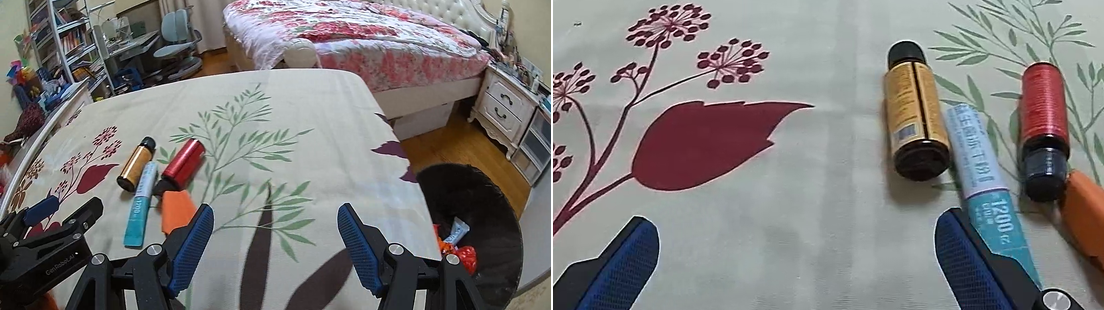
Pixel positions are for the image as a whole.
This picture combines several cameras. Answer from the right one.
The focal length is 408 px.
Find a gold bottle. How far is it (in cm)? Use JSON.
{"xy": [913, 120], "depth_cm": 15.6}
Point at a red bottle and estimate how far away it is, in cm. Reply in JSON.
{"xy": [1043, 123], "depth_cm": 15.2}
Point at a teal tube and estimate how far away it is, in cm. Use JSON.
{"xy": [985, 184], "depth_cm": 14.6}
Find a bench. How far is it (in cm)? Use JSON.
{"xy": [789, 36], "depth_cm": 23.8}
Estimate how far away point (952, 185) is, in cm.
15.8
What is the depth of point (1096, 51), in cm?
22.0
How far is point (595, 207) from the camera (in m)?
0.160
